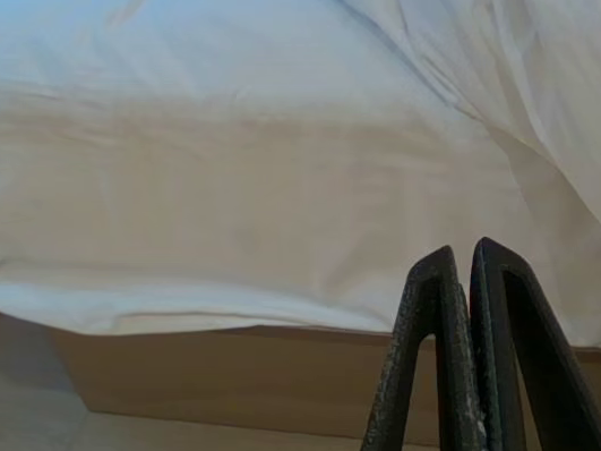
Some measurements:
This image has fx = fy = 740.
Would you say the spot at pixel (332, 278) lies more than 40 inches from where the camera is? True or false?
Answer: false
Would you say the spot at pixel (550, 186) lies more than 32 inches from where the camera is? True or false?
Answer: false
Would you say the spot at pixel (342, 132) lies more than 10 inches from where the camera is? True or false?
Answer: true
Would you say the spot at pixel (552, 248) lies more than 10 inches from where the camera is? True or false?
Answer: true
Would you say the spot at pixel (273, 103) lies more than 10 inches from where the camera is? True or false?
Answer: true
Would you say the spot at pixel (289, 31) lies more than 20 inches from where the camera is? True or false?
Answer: true
